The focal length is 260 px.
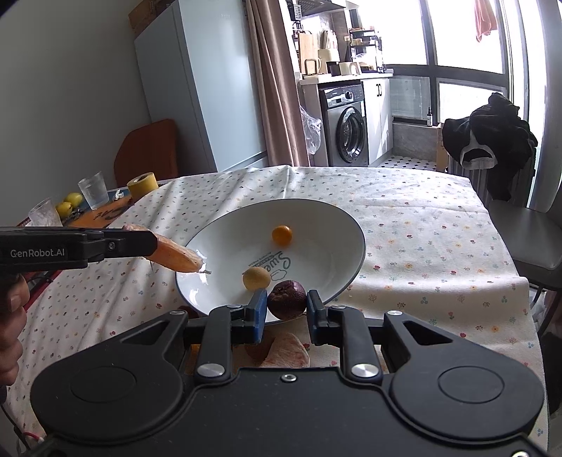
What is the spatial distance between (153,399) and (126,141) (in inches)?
58.94

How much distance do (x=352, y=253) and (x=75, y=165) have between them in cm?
141.1

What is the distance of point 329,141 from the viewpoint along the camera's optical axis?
166.2 centimetres

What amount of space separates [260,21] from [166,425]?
1.415 m

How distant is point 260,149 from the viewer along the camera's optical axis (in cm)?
127.3

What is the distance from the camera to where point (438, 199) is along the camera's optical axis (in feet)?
1.203

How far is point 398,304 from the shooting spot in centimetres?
22.4

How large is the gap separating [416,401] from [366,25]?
123.60 inches

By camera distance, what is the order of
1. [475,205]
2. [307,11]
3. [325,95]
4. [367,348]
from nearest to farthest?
[367,348]
[475,205]
[325,95]
[307,11]

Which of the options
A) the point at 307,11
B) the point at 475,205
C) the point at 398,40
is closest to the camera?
the point at 475,205

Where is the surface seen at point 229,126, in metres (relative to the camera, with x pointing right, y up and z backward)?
(-0.266, 0.473, -1.094)

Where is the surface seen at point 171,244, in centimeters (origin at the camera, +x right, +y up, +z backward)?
(-9.3, -1.0, -19.5)

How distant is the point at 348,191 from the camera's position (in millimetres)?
436

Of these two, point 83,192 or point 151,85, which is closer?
point 83,192

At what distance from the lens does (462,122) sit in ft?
3.012

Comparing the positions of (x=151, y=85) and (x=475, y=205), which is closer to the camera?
(x=475, y=205)

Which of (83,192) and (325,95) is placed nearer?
(83,192)

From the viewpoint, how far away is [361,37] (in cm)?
210.0

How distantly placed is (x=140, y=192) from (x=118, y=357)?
2.072ft

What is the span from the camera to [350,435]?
0.037m

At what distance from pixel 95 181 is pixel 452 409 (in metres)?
0.864

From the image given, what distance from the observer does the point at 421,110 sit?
229.4cm

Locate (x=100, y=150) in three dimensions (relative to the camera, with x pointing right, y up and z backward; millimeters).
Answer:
(-995, 430, -1082)
